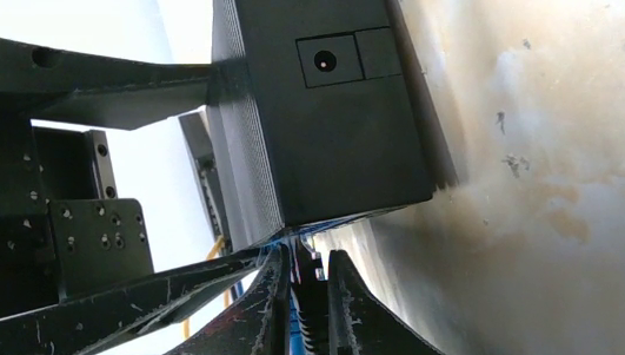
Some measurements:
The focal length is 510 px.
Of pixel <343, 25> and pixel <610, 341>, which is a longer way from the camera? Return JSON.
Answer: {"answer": "pixel <343, 25>"}
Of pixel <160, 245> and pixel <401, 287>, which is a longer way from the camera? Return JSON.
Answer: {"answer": "pixel <160, 245>"}
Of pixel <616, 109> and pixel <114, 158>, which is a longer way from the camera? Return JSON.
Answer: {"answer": "pixel <114, 158>"}
